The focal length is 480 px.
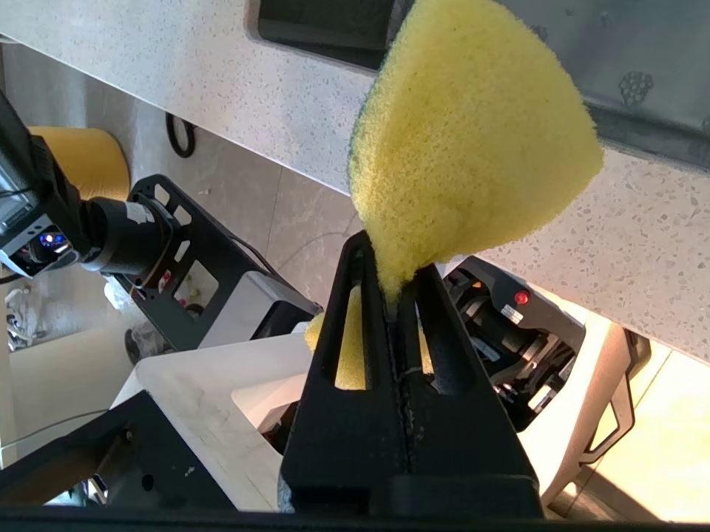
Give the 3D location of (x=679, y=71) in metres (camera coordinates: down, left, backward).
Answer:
(-0.180, -0.298, -0.446)

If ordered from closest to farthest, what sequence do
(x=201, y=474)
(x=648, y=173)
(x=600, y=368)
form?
1. (x=201, y=474)
2. (x=648, y=173)
3. (x=600, y=368)

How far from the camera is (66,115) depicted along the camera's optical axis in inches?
98.66

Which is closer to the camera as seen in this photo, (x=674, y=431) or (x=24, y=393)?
(x=674, y=431)

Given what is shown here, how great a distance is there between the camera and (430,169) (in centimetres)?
10.1

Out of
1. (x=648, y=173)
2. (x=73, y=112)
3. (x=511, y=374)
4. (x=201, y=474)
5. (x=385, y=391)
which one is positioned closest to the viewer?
(x=385, y=391)

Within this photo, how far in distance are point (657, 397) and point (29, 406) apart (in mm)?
1785

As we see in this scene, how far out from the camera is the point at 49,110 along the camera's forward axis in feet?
8.62

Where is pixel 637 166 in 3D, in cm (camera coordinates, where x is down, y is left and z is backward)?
(-5.8, -16.5, -28.4)

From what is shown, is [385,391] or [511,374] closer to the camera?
[385,391]

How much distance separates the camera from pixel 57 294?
302.8 centimetres

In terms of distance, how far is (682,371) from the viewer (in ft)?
3.50

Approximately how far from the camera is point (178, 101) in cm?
53.1

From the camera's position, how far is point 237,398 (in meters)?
0.32

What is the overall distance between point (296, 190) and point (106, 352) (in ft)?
3.57

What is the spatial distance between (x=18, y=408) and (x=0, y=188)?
1428 millimetres

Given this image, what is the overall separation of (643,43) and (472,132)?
0.48 metres

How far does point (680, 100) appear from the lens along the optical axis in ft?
1.46

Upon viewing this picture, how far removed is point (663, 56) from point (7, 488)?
1.940 feet

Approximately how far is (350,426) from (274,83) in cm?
42.0

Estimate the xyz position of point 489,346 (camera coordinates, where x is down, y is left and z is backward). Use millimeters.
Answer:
(179, -299, -1069)

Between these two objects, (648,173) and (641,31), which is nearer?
(648,173)

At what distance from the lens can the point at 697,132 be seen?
1.400 feet
